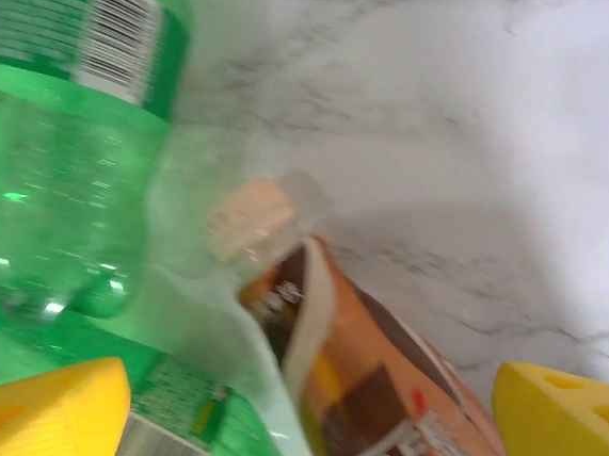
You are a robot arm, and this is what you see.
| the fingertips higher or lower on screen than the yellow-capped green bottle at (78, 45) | lower |
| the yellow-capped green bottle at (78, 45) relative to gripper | 6.2 cm to the left / 6.8 cm up / 4.9 cm forward |
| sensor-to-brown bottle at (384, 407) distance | 12.4 cm |
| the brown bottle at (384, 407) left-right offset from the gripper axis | 2.1 cm to the right |
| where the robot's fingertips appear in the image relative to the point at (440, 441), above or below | above |
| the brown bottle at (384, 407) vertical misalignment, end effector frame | 3.0 cm down |
